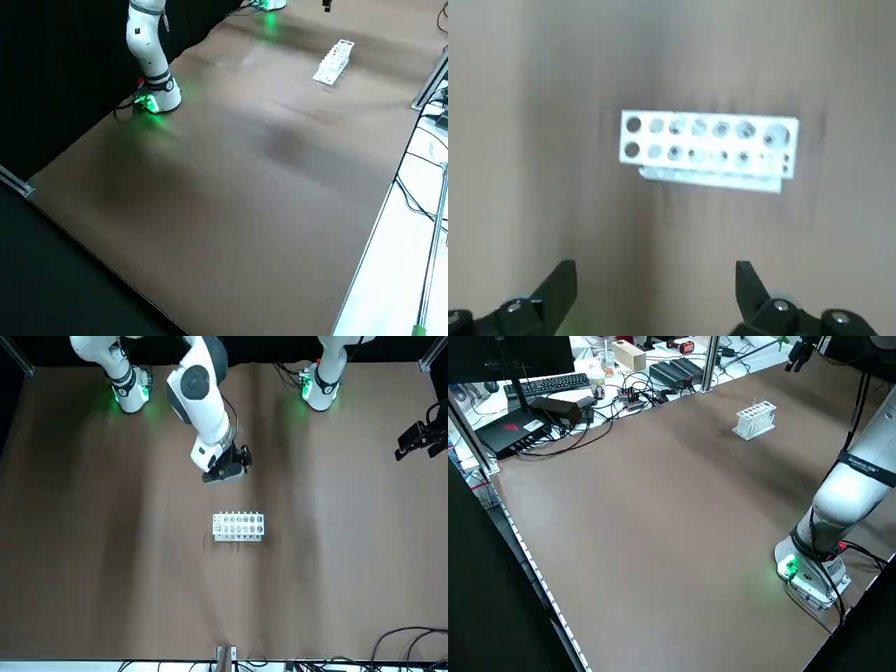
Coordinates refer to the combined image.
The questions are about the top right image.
If the hand keeps moving straight where it points, how far until the fingertips are level with the rack seen at x=707, y=148? Roughly is fine. Tell me briefly.
=> Close to 8 inches.
Tell me the sideways offset of the rack seen at x=707, y=148 relative to the end effector. Roughly is fine. Tell me briefly.
=> Just about 2 inches right.
Up or down, in the image from the gripper's camera, to point the fingers at the rack seen at x=707, y=148? Answer in a sentence.
=> Shift up.
